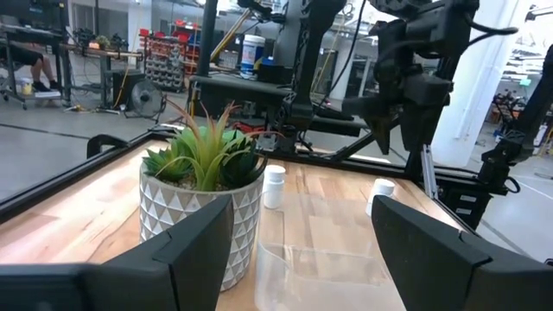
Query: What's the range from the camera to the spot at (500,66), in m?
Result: Approximately 3.156 meters.
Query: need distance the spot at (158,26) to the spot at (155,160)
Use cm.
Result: I'd say 443.7 centimeters.
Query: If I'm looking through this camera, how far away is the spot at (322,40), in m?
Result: 0.655 meters or so.
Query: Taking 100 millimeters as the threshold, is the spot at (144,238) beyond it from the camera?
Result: Yes
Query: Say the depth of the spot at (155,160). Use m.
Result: I'd say 0.288 meters.
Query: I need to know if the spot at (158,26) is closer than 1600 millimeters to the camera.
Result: No
